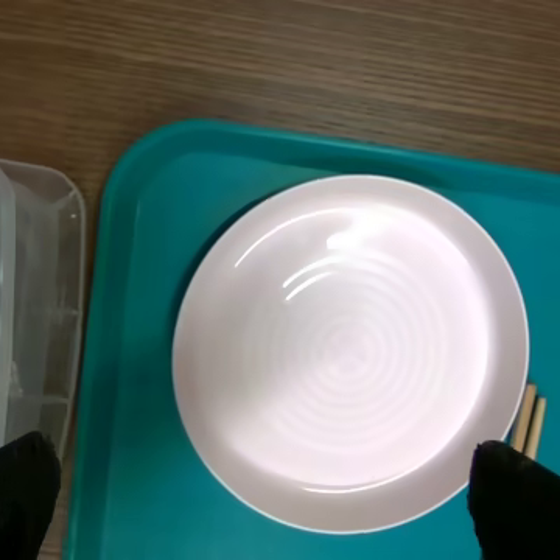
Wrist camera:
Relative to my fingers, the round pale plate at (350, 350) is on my right.
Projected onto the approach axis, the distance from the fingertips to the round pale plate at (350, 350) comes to 15.8 centimetres.
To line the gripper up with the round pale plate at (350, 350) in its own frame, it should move 4.6 centimetres right and 8.2 centimetres down.
